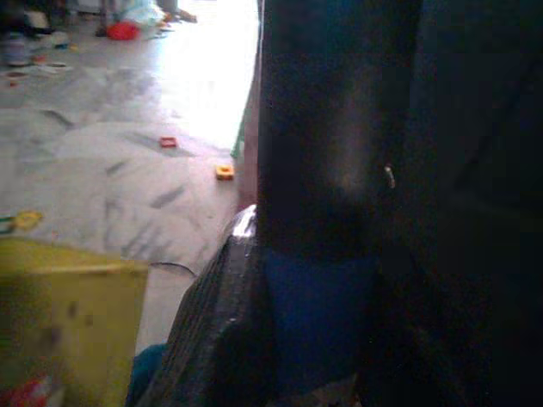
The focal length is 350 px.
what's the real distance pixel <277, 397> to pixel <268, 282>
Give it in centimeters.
About 2.5 cm
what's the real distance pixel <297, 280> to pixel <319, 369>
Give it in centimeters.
About 2.0 cm
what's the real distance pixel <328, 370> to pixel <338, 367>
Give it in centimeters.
About 0.2 cm
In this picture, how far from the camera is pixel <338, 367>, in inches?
About 2.7 in
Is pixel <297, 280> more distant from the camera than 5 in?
No
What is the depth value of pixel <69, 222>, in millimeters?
About 1068 mm
